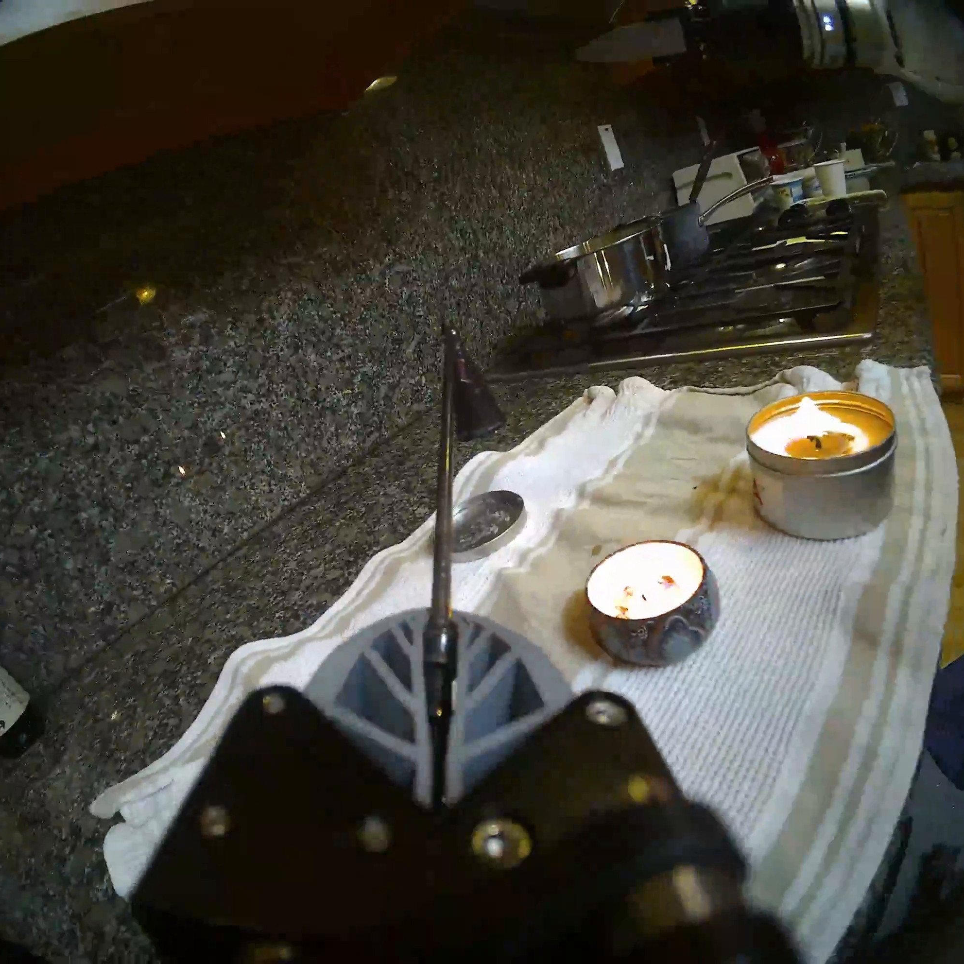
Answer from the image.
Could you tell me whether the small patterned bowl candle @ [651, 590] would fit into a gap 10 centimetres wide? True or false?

True

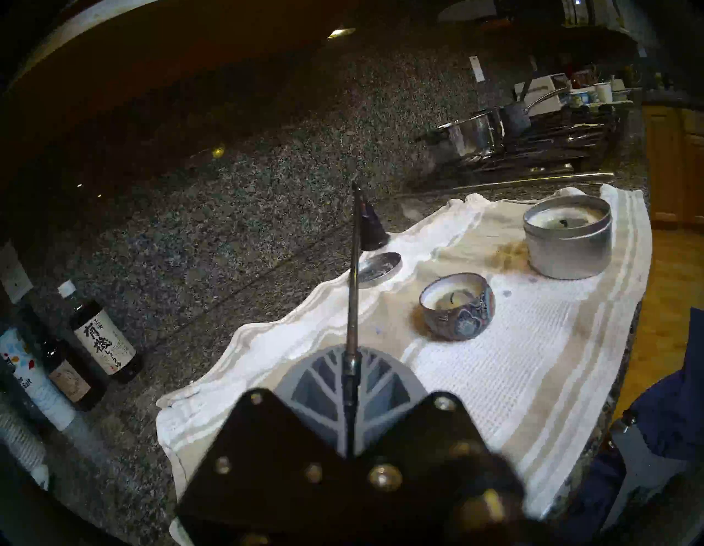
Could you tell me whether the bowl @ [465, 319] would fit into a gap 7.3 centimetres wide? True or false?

True

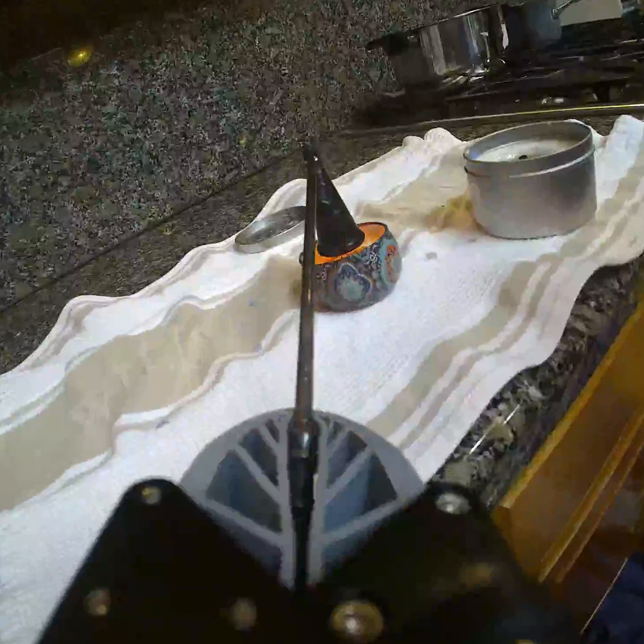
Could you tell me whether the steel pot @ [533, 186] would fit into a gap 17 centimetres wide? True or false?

True

